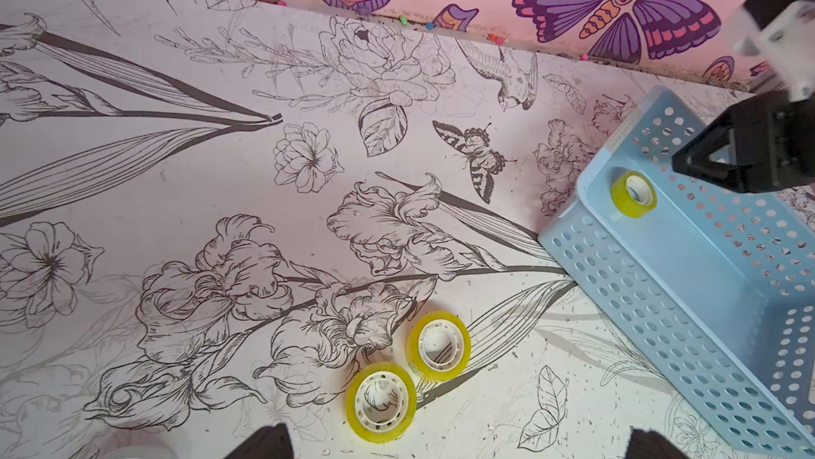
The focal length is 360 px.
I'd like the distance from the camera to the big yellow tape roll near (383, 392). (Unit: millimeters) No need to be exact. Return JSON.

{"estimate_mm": 261}

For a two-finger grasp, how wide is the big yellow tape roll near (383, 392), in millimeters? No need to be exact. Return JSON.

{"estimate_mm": 46}

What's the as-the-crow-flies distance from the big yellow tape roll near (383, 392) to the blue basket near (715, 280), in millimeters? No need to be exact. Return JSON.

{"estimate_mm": 392}

